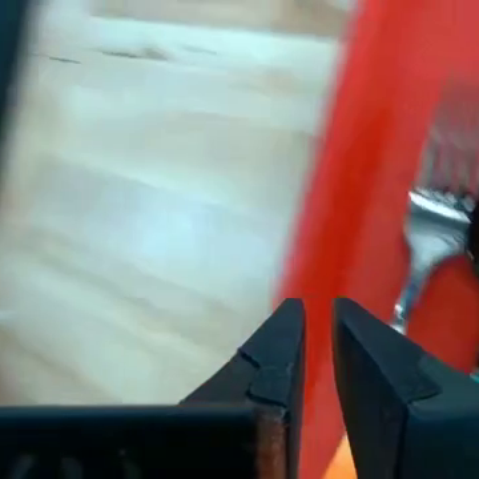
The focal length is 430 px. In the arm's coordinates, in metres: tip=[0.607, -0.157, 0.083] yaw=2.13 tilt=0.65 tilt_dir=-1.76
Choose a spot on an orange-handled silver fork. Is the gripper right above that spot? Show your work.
Orange-handled silver fork: at (449, 200)
Going straight down, the gripper lands at: (400, 295)
Offset right in the picture ≈ 0.020 m
Offset up in the picture ≈ 0.038 m
Picture right, in the arm's axes = (cos(yaw), sin(yaw)) = (cos(2.13), sin(2.13)) = (-0.531, 0.848)
Picture up, in the arm's axes = (-sin(yaw), cos(yaw)) = (-0.848, -0.531)
Move = offset right · picture right + offset up · picture up = 0.020 · (-0.531, 0.848) + 0.038 · (-0.848, -0.531) = (-0.043, -0.003) m
Target = tip + move = (0.607, -0.157) + (-0.043, -0.003) = (0.564, -0.160) m
Distance to move = √((-0.043)² + (-0.003)²) = 0.043 m
Lined up (within 0.02 m)? 0.043 ≥ 0.02, so no
